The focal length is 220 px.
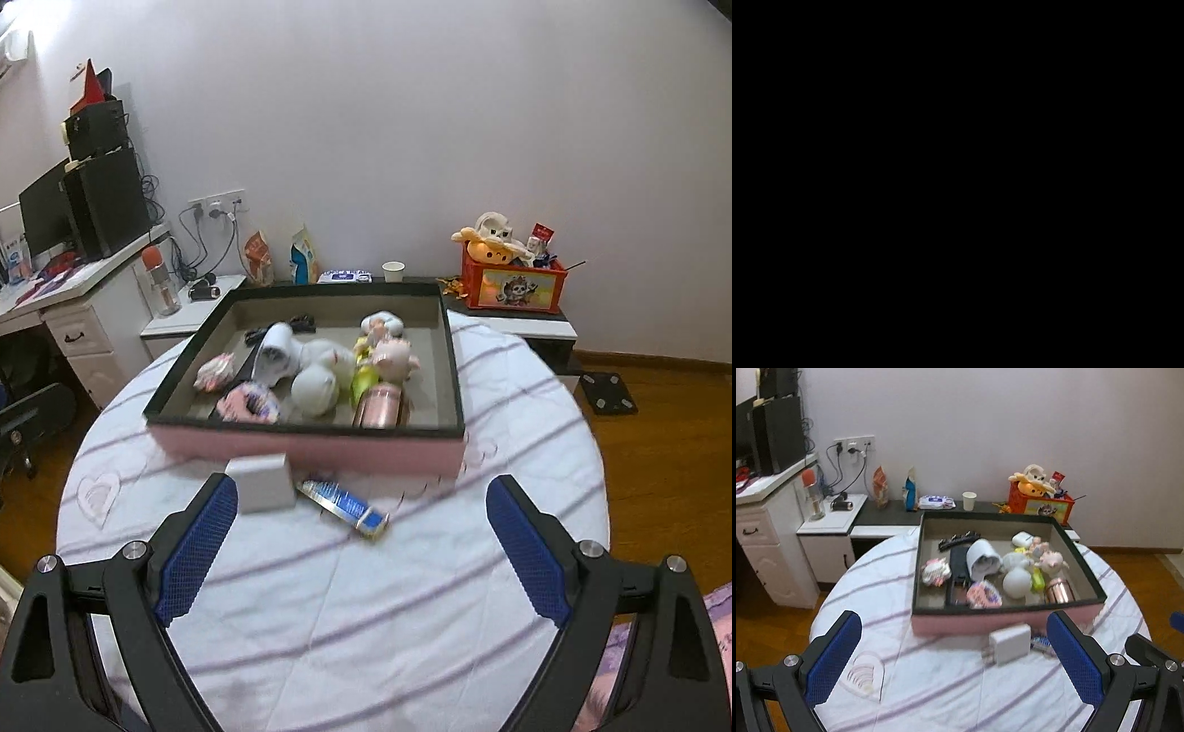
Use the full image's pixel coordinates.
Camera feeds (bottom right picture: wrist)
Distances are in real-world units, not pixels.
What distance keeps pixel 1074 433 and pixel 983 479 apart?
0.65 meters

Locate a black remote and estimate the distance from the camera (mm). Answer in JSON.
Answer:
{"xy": [958, 568], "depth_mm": 367}

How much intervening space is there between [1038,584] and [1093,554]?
210 millimetres

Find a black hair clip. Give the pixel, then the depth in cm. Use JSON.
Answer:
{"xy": [959, 539], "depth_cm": 43.6}

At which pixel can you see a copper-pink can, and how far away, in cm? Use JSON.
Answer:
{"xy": [1058, 594], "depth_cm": 30.5}

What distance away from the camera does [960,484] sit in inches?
49.78

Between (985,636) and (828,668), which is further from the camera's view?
(985,636)

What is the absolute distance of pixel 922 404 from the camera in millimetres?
966

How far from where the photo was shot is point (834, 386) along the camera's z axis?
2.676ft

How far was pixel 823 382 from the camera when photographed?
0.78 m

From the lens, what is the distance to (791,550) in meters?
0.87

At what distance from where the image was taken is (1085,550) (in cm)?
46.4

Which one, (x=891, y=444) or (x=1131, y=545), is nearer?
(x=891, y=444)

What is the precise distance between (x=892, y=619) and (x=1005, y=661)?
16.5 centimetres

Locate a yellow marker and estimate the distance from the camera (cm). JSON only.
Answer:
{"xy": [1037, 579], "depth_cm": 35.6}

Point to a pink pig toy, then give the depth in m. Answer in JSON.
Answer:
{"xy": [1051, 560], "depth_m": 0.343}

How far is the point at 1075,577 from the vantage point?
364 mm

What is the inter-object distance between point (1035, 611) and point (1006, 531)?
23.1cm

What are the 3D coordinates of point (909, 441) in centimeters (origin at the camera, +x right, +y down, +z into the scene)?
(-26.2, -58.0, 108.1)

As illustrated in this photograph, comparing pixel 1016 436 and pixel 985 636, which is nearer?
pixel 985 636

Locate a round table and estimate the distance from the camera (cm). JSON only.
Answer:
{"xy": [957, 702], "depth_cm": 21.3}

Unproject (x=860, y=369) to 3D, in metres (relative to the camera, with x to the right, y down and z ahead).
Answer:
(-0.500, -0.928, 0.789)

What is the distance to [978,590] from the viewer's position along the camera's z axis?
0.966ft
